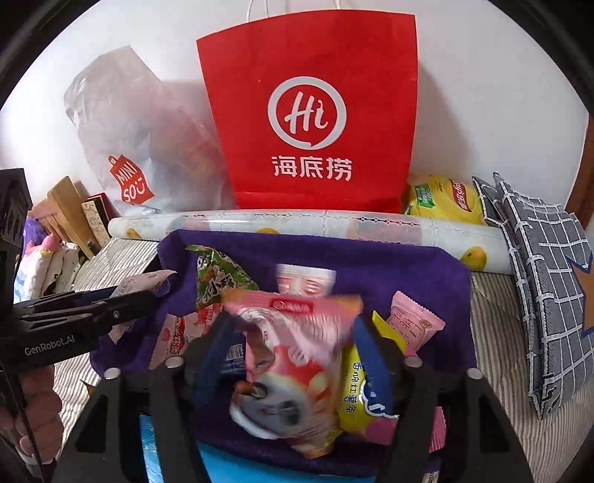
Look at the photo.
Operator: Let me know the depth of the yellow packet seen at [356, 390]. Reply in plain English.
Robot: The distance between the camera and the yellow packet seen at [356, 390] comes out to 10.0 centimetres.
Operator: Which is the closer of the two, the pink packet seen at [415, 323] or the pink panda snack bag seen at [289, 368]? Reply in plain English.
Robot: When the pink packet seen at [415, 323] and the pink panda snack bag seen at [289, 368] are compared by distance to the camera, the closer is the pink panda snack bag.
Operator: Estimate depth: the red Haidilao paper bag seen at [308, 112]. Reply in plain English.
Robot: From the lens, the red Haidilao paper bag seen at [308, 112] is about 20.0 centimetres away.
Operator: Depth reading at the purple cloth seen at [389, 260]? Reply in plain English.
Robot: The camera sees the purple cloth seen at [389, 260] at a depth of 22.2 centimetres.
Operator: Camera distance of the green packet seen at [219, 275]? Reply in plain English.
Robot: From the viewpoint of this photo, the green packet seen at [219, 275] is 21.0 centimetres away.
Operator: The point at [365, 286] is how far from the camera? Reply in plain English.
Robot: The point at [365, 286] is at a depth of 21.9 centimetres.
Operator: does the point at [374, 426] sit closer to the lens than the point at [369, 188] does
Robot: Yes.
Operator: Is the gap between the camera and the yellow chip bag seen at [441, 201] smaller than 10 centimetres?
Robot: No.
